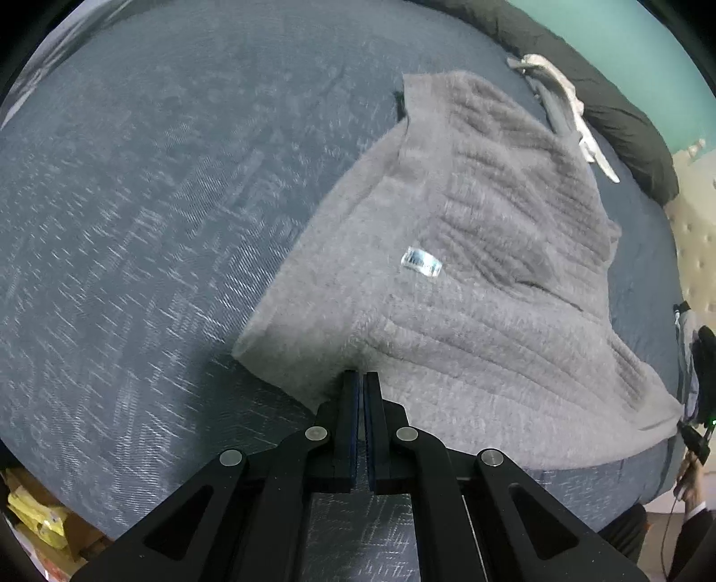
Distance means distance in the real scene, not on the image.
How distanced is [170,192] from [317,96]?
0.462 ft

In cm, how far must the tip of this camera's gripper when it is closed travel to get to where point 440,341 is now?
4.5

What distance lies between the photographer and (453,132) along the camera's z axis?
0.580 feet

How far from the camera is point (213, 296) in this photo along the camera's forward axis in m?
0.12

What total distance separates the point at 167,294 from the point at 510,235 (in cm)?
20.7

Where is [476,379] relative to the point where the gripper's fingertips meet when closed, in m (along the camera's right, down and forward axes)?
(0.064, 0.005, 0.006)

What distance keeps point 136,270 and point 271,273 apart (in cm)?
7.6

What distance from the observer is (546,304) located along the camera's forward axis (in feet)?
0.54

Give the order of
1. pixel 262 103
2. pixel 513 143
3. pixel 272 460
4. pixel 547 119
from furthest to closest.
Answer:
pixel 547 119 > pixel 513 143 > pixel 262 103 > pixel 272 460

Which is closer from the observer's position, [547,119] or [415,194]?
[415,194]

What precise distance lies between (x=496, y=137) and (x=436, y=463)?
25.5cm

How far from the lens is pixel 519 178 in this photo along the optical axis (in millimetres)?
177

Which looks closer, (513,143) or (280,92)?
(280,92)

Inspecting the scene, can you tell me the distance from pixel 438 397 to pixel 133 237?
18.6 cm

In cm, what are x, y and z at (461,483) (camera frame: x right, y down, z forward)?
(2.9, 5.1, 6.3)

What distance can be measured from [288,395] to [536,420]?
15.1 cm

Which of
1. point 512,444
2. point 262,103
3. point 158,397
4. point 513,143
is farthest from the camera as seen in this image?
point 513,143

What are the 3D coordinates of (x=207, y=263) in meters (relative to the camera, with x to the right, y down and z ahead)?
(-0.077, -0.021, 0.124)

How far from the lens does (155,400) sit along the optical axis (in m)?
0.10

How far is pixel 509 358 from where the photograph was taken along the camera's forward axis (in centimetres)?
14.1

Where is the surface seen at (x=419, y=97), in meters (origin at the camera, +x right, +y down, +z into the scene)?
(0.052, -0.178, 0.181)

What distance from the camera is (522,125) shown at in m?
0.19

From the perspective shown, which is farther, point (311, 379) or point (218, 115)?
point (218, 115)

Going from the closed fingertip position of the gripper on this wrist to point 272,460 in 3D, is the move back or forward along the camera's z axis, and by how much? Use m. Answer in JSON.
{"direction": "back", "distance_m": 0.066}

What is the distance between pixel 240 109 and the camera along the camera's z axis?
0.503 ft

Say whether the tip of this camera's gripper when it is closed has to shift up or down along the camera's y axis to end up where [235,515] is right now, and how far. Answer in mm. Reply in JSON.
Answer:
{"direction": "down", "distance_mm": 18}

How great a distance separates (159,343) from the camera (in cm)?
10.5
